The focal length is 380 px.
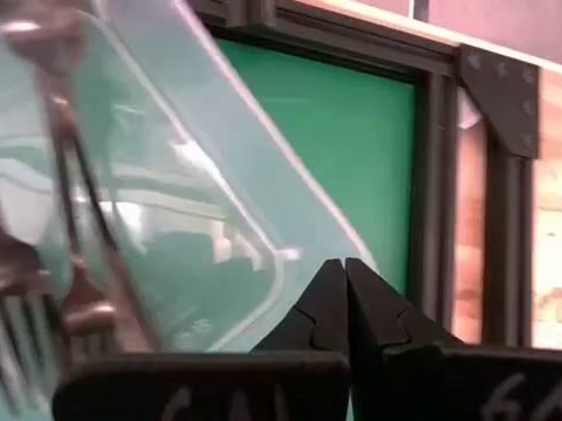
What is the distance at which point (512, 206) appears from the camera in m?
0.215

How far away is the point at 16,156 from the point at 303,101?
13.1 cm

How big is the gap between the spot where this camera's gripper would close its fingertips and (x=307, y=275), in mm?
83

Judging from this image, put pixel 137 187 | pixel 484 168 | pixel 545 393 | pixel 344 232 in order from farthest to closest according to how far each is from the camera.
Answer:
pixel 484 168 > pixel 344 232 > pixel 137 187 > pixel 545 393

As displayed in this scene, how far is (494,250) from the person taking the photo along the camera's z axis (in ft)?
0.702

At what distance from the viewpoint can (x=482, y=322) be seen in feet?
0.687

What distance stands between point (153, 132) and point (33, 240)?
6.7 cm

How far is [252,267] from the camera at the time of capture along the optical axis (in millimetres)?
183

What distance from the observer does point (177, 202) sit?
0.585 feet

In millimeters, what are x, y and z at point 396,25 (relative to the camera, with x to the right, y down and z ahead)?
(63, -102, 204)

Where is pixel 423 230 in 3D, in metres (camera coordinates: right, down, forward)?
(0.076, 0.011, 0.199)

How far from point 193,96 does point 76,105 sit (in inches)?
1.99

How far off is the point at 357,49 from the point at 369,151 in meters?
0.054

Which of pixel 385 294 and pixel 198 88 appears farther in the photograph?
pixel 198 88

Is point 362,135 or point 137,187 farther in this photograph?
point 362,135

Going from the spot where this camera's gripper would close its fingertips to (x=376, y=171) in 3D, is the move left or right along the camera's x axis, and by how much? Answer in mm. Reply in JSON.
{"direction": "right", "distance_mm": 36}

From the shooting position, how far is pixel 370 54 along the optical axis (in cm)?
20.0

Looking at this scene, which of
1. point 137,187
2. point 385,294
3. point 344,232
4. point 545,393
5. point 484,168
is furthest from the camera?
point 484,168

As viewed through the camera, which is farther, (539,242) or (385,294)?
(539,242)

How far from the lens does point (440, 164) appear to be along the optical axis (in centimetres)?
20.5

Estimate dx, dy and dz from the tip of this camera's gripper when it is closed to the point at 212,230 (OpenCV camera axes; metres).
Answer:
(-0.048, -0.009, 0.073)

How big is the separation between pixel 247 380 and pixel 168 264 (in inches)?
5.80

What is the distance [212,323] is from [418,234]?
11.5 cm

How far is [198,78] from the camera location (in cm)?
18.2

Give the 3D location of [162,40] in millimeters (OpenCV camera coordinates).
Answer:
(-55, -80, 179)

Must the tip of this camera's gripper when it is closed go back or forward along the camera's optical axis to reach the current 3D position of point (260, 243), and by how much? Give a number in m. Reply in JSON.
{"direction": "forward", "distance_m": 0.078}

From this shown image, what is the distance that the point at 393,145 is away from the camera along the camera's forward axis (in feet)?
0.681
